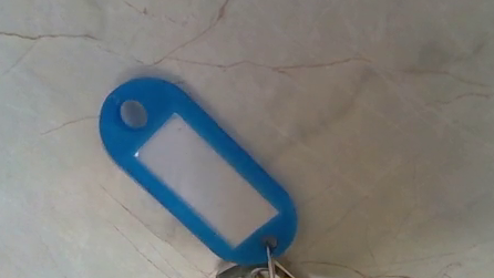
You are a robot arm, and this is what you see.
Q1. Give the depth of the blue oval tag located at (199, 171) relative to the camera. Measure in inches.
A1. Roughly 3.6 inches.

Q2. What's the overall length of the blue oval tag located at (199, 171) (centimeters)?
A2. Looks like 4.9 centimeters.

